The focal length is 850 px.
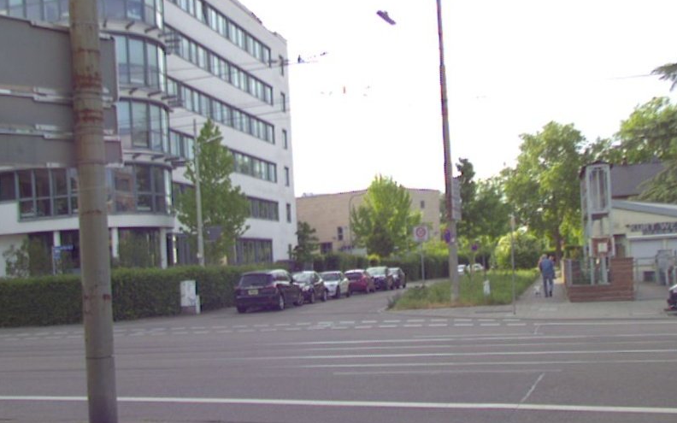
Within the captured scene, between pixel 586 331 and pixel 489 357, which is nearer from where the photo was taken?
pixel 489 357

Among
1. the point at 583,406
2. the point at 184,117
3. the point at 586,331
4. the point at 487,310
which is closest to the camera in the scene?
the point at 583,406

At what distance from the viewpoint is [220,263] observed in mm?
44868

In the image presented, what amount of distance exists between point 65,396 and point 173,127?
131 feet

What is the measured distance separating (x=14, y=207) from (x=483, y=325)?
87.2 feet

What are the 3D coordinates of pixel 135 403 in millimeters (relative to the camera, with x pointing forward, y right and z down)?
(11942, -2933, 2686)

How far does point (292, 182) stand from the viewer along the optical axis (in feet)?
247

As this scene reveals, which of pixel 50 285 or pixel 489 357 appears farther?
pixel 50 285

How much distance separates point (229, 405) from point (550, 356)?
634cm

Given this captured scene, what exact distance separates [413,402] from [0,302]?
984 inches

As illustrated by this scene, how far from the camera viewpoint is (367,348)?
1836 centimetres

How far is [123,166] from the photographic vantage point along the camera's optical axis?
9857mm

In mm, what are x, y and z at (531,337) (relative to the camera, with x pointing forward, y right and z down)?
(18905, 4187, 2696)

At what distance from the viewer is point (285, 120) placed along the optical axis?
7474 centimetres

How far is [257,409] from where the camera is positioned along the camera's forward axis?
1079cm

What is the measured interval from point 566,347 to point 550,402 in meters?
5.99

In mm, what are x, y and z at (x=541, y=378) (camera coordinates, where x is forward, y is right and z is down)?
(12358, 2894, 2330)

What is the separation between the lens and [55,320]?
3125 cm

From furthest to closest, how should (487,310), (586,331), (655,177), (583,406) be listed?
(655,177)
(487,310)
(586,331)
(583,406)

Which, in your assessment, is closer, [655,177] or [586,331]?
[586,331]

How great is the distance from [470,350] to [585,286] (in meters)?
15.0

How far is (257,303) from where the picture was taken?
33414mm

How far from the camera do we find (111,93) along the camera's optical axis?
975cm
